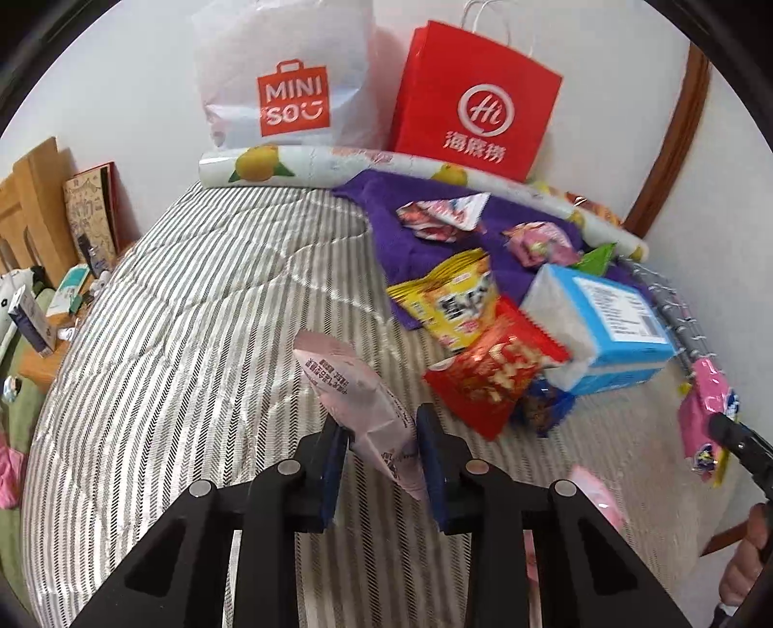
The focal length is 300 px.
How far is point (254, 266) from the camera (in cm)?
22.3
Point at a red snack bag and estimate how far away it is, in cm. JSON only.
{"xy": [481, 382], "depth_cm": 15.3}
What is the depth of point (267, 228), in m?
0.265
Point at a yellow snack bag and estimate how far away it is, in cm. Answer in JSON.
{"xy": [454, 299], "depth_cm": 17.2}
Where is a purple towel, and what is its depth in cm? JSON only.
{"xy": [404, 256], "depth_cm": 19.2}
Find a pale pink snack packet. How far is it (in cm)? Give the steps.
Position in the image: (347, 387)
Opposite edges: (346, 427), (390, 391)
Apparent span = √((390 - 346)² + (427 - 391)²) = 57 px
Physical span ≈ 2.0 cm
Depth = focal length · physical span / apparent span = 300 · 2.0 / 57 = 10.5 cm
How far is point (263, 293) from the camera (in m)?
0.203
